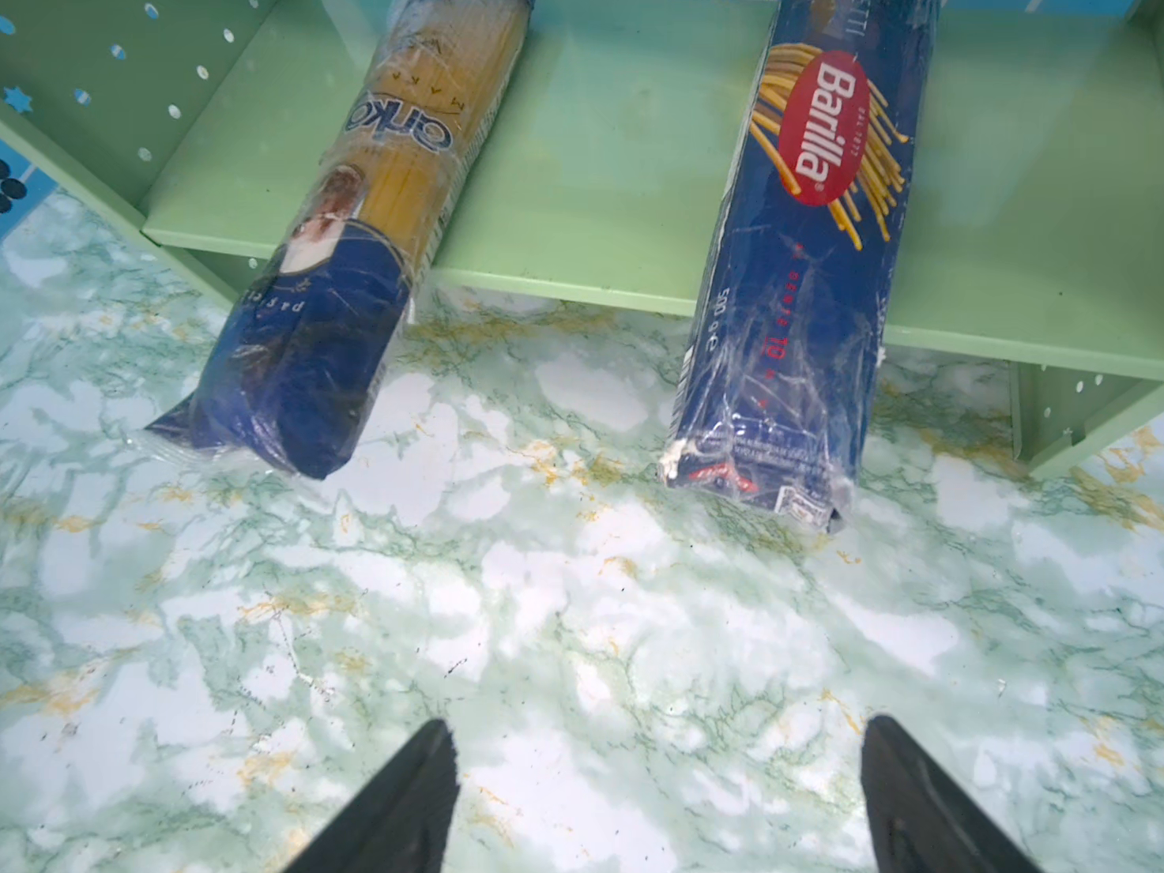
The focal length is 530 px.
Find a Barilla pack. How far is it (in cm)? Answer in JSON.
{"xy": [784, 355], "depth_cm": 16.8}
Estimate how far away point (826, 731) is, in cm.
27.6
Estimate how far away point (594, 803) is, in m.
0.270
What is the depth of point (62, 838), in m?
0.280
